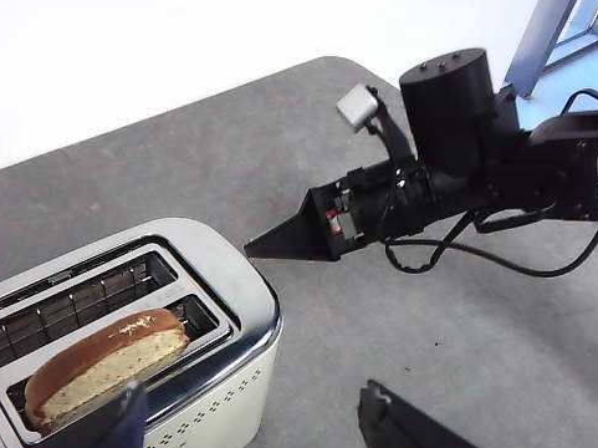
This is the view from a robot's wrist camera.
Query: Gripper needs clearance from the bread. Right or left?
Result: Right.
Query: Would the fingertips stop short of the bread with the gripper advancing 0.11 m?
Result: Yes.
